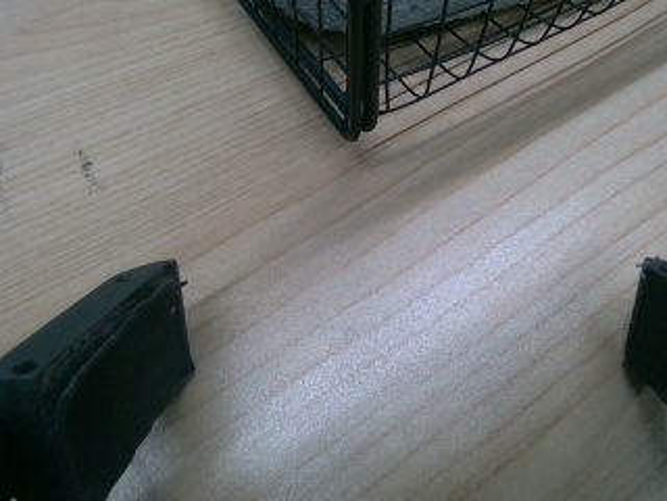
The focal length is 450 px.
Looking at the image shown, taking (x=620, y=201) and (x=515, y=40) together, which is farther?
(x=515, y=40)

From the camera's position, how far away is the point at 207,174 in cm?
12.0

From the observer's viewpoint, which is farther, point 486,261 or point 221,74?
point 221,74

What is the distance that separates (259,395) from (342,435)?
1.9 centimetres

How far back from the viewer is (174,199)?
4.59 inches

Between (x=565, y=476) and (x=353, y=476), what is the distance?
0.133ft

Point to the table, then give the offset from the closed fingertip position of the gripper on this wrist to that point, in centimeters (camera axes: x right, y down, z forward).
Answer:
(407,314), offset (0.0, 0.7, -1.3)

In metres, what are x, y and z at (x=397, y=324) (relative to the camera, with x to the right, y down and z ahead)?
(0.014, 0.016, 0.099)

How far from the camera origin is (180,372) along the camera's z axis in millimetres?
88

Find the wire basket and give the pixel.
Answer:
(365, 72)

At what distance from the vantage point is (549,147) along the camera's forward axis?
0.118 m

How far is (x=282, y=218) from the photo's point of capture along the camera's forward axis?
113 millimetres

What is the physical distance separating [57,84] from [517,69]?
0.136 meters

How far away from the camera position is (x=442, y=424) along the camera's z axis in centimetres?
8.9

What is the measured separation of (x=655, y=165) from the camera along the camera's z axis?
0.373 feet

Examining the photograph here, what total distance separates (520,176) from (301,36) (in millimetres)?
77

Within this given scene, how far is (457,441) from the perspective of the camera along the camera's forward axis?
0.287 ft

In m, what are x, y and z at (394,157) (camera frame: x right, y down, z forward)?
(0.017, -0.025, 0.119)

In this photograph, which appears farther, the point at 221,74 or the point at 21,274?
the point at 221,74
